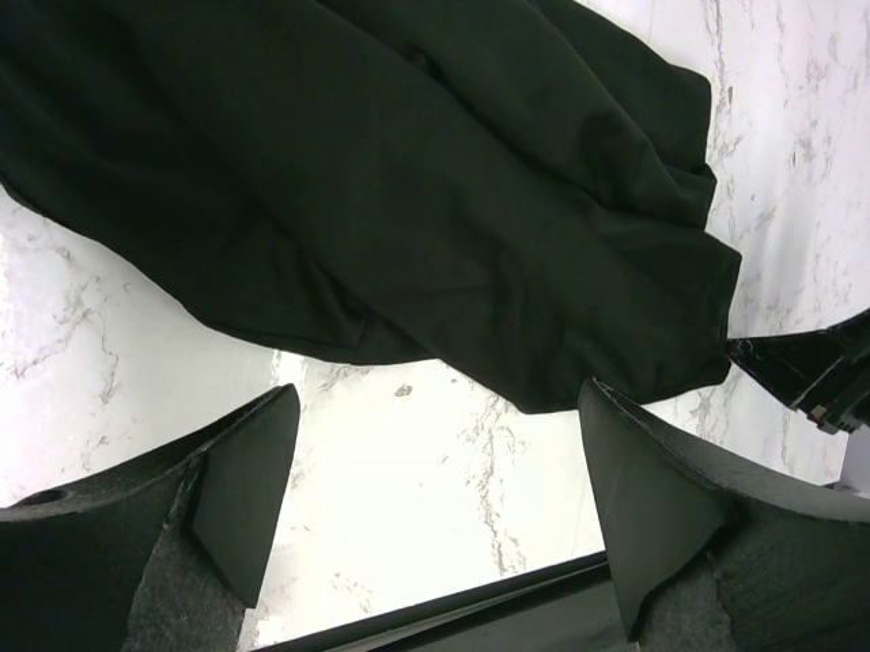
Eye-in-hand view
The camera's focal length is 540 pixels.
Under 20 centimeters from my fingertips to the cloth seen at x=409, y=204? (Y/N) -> Y
